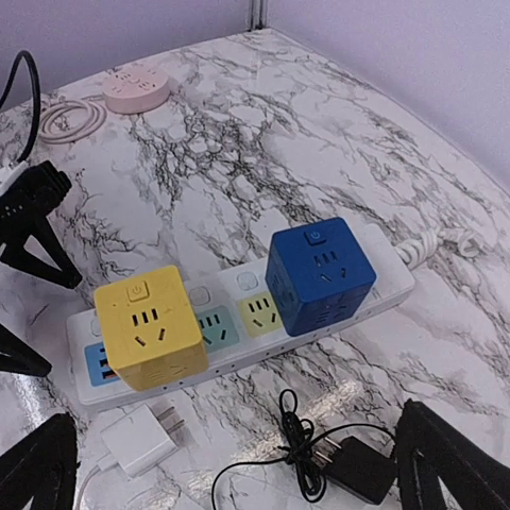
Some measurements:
To help someone find the white plug @ x=139, y=438, should I tell them to look left of the black plug @ x=359, y=470 in the image? Answer: yes
Suppose I flip the picture like a mirror. Where does the white plug @ x=139, y=438 land relative to the black plug @ x=359, y=470: left or right? Answer: right
